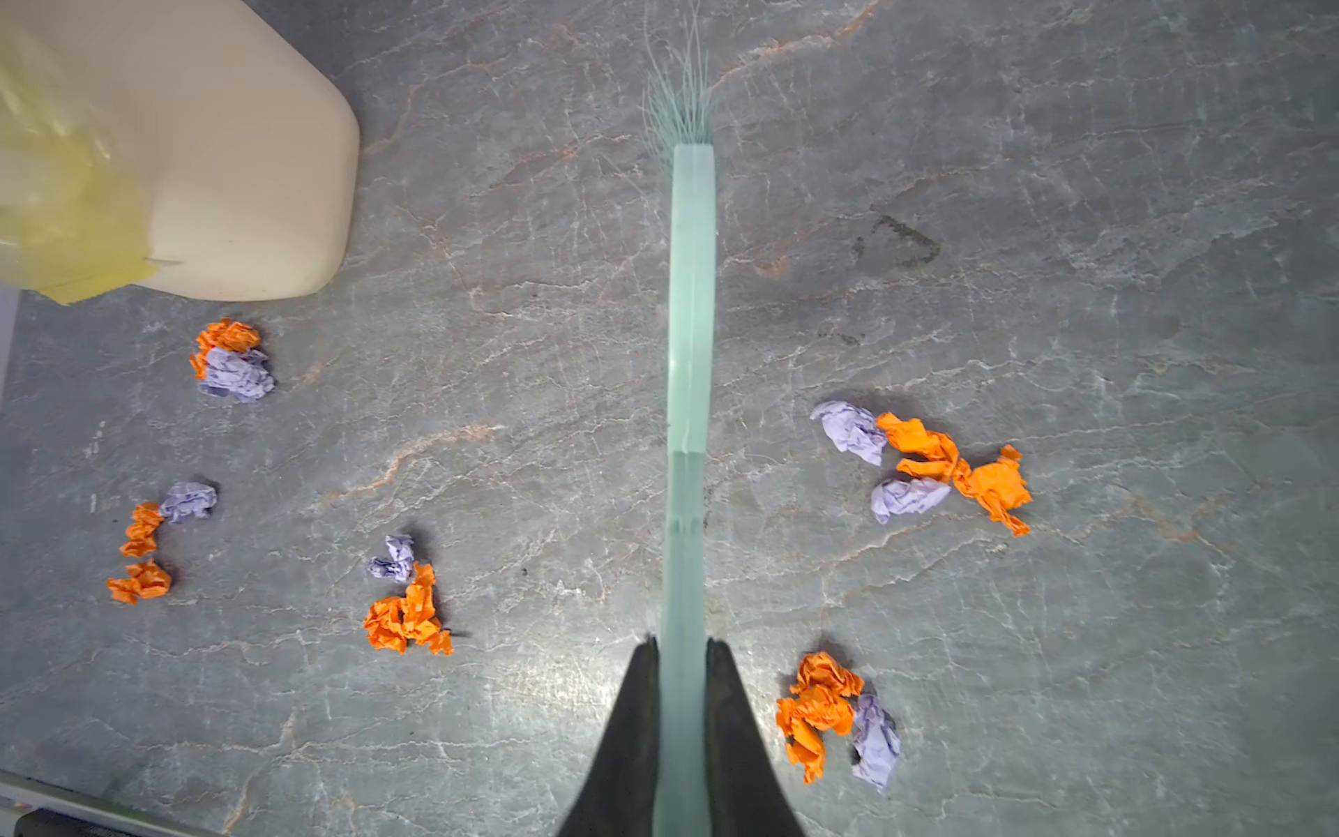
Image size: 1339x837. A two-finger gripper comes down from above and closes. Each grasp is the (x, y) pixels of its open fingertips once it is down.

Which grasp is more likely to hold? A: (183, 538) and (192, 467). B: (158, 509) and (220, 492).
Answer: A

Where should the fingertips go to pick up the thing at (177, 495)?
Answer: [[188, 542], [199, 462]]

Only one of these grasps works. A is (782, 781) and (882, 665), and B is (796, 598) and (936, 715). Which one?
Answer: A

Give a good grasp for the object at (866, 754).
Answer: [[785, 782], [876, 661]]

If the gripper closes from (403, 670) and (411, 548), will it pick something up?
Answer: No

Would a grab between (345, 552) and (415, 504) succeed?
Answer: No

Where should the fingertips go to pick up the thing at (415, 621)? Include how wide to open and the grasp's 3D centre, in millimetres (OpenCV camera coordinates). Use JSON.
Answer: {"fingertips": [[360, 613], [446, 566]], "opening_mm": 80, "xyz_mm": [-202, 129, 344]}

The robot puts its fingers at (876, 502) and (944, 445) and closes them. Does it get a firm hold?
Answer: No

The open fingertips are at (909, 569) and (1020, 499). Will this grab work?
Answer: No

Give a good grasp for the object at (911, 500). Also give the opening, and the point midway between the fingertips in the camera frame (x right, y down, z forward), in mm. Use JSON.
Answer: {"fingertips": [[898, 540], [927, 406]], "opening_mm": 74, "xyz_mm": [136, 38, 272]}

